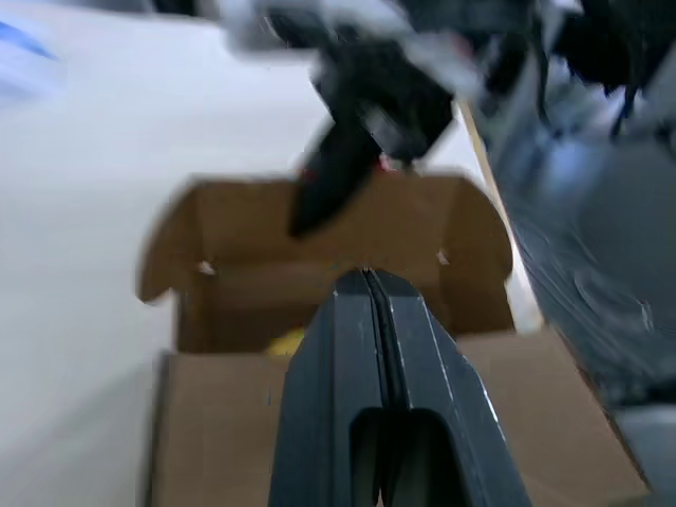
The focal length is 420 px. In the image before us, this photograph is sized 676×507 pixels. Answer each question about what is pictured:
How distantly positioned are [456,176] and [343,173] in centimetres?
8.2

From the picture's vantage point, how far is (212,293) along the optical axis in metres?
0.25

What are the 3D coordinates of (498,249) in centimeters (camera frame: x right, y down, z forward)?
(9.5, -0.3, 24.3)

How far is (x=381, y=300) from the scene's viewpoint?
2.95 inches

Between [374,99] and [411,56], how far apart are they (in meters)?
0.02

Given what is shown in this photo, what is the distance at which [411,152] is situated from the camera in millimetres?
169

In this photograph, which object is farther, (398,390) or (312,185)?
(312,185)

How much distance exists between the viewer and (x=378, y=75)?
143mm

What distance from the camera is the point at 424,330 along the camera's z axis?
0.225 ft

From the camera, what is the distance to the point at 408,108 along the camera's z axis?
148 millimetres

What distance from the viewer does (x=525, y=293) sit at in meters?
0.30

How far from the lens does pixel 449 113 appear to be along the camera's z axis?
0.504 ft

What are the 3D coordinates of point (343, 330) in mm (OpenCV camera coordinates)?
(1, 12, 66)

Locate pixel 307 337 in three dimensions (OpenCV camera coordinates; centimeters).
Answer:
(-0.5, 1.4, 6.9)

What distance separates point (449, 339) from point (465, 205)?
0.20 metres

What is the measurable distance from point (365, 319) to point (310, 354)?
11mm

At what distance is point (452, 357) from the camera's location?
65mm

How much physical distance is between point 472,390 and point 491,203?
0.20 meters

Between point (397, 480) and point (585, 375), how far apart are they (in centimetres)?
14.7
